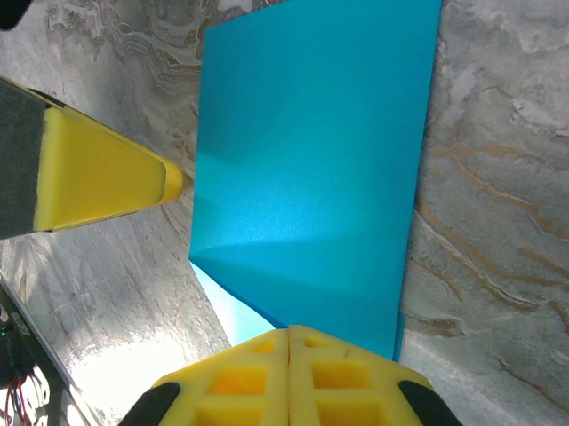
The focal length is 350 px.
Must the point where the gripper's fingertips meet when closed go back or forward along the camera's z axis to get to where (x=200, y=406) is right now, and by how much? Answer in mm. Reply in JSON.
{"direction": "back", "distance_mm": 35}

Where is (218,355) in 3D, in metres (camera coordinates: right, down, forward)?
(-0.015, 0.031, 0.075)

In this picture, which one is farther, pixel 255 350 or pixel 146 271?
pixel 146 271

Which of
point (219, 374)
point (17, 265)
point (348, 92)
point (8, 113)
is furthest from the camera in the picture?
point (17, 265)

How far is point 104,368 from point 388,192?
0.803 feet

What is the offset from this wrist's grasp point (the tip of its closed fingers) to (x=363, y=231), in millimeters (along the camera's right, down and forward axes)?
(25, -29, 23)

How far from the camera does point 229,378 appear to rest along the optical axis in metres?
0.072

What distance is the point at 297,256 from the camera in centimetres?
13.4

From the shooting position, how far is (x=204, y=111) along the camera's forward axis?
0.536ft

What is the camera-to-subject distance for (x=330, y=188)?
0.124 m

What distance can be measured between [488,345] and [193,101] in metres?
0.155

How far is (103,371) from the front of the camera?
9.82 inches

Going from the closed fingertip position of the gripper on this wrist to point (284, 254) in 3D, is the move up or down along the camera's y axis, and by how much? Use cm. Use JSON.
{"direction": "up", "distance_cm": 1.9}

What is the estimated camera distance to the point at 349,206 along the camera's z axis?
11.9 cm

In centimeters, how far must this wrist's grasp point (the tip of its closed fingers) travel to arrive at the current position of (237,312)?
6.6

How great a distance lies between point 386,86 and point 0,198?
0.115 m

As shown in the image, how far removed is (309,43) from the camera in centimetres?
12.6

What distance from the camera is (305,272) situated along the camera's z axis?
13.1 cm

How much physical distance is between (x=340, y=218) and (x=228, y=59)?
88mm

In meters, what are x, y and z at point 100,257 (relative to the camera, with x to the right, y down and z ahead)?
(-0.129, 0.031, 0.241)

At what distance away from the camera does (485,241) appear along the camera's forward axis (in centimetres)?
9.5

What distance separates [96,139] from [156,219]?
97mm

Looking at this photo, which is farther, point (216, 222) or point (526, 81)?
point (216, 222)

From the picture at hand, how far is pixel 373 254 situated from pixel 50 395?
0.336m

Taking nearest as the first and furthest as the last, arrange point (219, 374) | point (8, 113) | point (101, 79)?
1. point (219, 374)
2. point (8, 113)
3. point (101, 79)

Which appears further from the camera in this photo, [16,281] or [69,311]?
[16,281]

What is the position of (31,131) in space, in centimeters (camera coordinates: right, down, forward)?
(-6.9, -2.2, 9.3)
